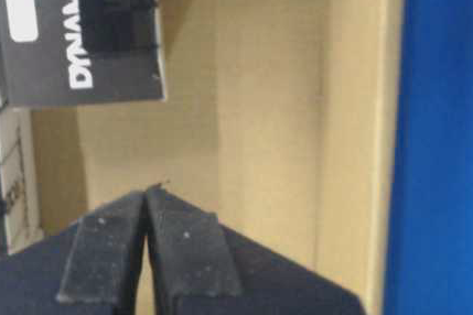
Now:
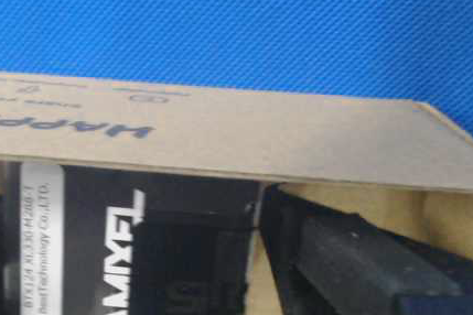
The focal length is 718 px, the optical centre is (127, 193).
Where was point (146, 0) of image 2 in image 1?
out of view
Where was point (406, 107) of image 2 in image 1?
out of view
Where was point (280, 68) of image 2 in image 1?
out of view
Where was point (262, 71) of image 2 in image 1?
out of view
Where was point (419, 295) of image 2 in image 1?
on the gripper
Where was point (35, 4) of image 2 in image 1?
out of view
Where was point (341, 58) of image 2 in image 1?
out of view
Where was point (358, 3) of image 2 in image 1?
out of view
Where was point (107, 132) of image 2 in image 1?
out of view
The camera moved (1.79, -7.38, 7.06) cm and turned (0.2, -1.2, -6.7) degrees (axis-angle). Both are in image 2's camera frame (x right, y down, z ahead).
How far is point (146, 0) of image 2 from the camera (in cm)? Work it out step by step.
Same point in image 1: out of view, so can't triangulate
Depth by eye ≈ 17.5 cm
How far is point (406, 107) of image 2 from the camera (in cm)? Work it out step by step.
Same point in image 1: out of view, so can't triangulate
Depth by eye ≈ 16.8 cm
